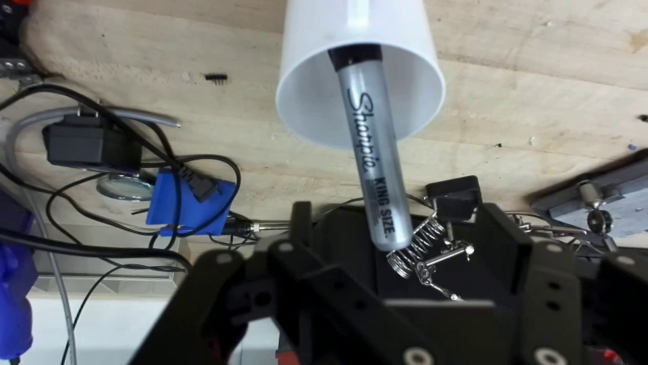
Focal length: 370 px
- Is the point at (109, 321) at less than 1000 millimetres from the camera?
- yes
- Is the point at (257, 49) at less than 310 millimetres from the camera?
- yes
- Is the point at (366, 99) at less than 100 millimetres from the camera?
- no
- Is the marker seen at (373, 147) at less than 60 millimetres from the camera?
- no
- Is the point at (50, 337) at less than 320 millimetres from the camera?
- no
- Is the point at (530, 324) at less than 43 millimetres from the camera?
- no
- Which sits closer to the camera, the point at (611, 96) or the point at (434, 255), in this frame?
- the point at (611, 96)
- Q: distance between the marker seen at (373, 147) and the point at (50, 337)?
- 787 millimetres
